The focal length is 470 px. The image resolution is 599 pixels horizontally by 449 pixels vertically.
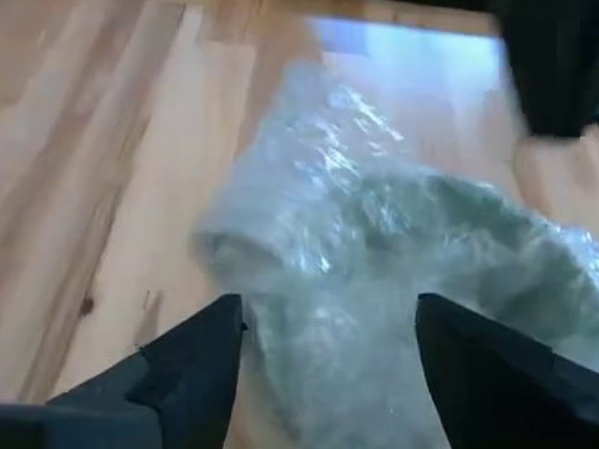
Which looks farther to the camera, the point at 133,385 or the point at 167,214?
the point at 167,214

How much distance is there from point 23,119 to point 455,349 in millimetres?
268

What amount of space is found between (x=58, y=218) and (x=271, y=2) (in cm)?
23.5

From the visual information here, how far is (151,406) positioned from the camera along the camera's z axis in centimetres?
5.9

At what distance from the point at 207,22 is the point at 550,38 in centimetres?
27.1

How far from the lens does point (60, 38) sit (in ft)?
1.005

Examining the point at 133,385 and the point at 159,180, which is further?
the point at 159,180

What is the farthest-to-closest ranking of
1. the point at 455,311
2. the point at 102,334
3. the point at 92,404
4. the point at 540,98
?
the point at 102,334 → the point at 540,98 → the point at 455,311 → the point at 92,404

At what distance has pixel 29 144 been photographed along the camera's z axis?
251mm

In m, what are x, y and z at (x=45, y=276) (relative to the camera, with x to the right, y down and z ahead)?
(-0.115, 0.024, 0.207)

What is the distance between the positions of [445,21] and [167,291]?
304 millimetres

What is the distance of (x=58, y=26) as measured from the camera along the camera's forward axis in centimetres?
31.3

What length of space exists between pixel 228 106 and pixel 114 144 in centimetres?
7.2

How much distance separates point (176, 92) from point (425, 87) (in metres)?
0.163

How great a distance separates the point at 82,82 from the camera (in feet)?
0.934

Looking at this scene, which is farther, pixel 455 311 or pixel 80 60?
pixel 80 60

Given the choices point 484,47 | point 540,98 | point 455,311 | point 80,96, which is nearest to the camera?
point 455,311

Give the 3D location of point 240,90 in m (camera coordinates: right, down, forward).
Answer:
(-0.037, -0.084, 0.297)

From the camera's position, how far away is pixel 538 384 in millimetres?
64

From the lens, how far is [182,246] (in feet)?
0.738

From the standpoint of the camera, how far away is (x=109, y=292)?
0.678ft

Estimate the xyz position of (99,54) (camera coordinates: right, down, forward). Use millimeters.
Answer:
(-130, -110, 302)

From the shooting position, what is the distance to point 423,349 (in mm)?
101
